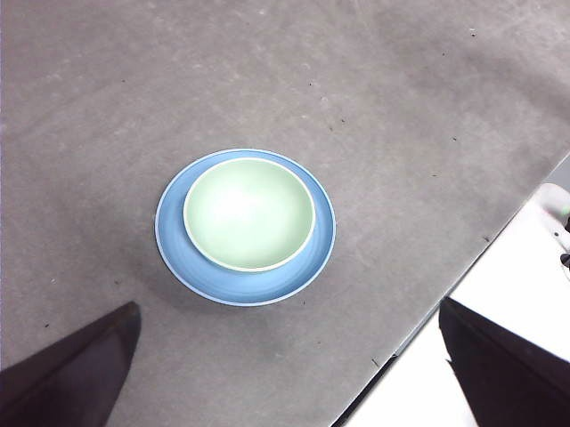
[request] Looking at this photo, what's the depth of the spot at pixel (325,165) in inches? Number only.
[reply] 21
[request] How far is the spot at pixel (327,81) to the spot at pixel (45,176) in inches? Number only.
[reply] 16
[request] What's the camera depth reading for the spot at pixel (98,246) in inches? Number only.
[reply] 18
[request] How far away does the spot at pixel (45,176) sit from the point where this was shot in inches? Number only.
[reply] 19
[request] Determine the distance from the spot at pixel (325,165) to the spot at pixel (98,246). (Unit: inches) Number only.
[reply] 11
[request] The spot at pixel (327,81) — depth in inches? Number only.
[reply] 24
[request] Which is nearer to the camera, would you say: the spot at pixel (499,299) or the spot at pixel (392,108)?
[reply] spot at pixel (499,299)
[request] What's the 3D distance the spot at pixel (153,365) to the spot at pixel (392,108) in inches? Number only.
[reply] 18
